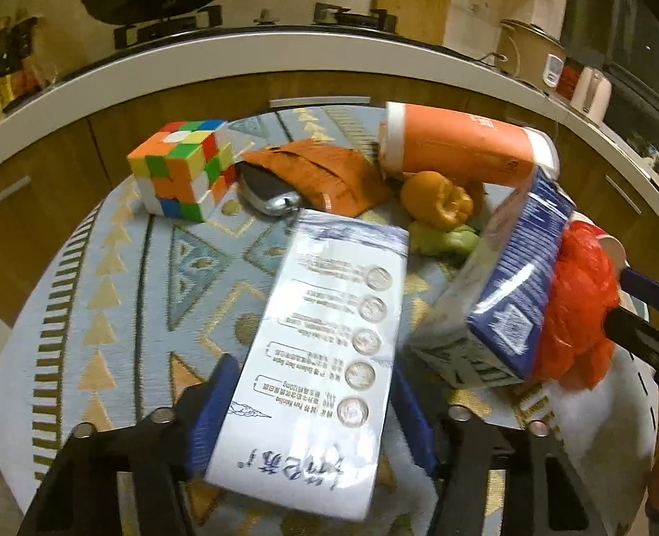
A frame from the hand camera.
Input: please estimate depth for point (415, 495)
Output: About 9.6 cm
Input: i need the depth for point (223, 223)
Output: About 19.0 cm
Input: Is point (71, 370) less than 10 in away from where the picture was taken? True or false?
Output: True
